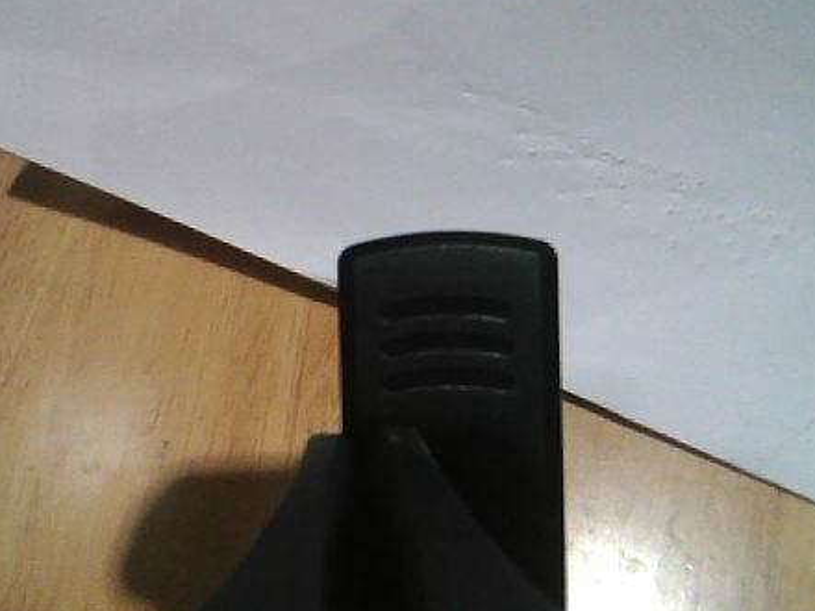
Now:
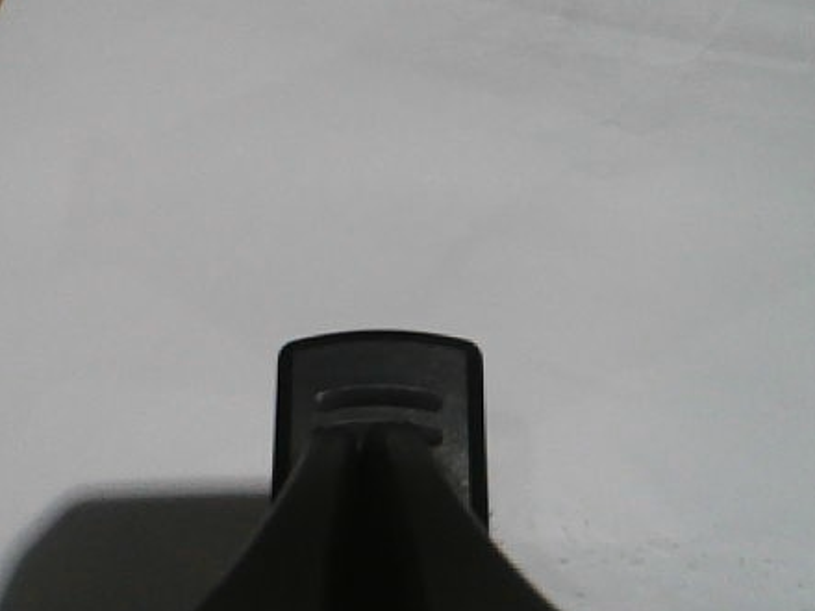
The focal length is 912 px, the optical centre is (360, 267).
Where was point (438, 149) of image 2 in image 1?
[501, 83]
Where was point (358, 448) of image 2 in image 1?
on the gripper
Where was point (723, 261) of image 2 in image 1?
[773, 178]
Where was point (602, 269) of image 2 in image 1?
[658, 189]
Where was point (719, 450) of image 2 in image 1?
[769, 350]
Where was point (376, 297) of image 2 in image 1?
[447, 220]
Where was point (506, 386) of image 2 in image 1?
[569, 297]
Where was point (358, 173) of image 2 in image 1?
[427, 108]
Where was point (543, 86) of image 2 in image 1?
[600, 21]
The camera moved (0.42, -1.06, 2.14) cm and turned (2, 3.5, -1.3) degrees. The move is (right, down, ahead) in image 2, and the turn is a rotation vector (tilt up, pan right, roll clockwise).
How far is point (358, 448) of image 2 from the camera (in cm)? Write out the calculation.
Same point in image 1: it moves with the camera, so can't triangulate
Depth ~ 11.1 cm
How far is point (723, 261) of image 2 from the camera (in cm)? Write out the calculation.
Same point in image 1: (773, 178)
Lens distortion: small
Without the rotation = (773, 178) rotated by (-2, -3.5, 1.3) degrees = (708, 220)
Parallax in y = 220 - 261 = -41 px
Pixels from centre = 220 - 267 = -47 px
Depth = (focal length * move down - pixels from centre * move ahead) / parallax = (912 * (-1.06) - (-47) * 2.14) / (-41) = (-966.72 - (-100.58)) / (-41) = -866.14 / (-41) = 21.1 cm
